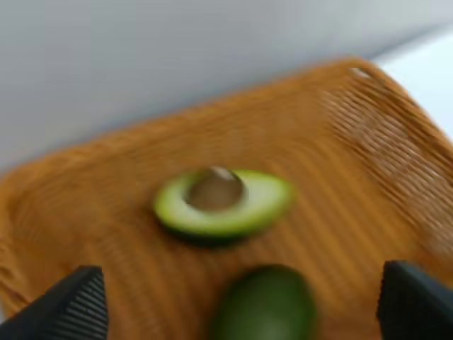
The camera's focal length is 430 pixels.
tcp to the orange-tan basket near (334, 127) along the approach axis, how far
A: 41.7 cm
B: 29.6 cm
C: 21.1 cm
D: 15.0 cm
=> B
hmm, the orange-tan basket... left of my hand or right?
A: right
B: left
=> A
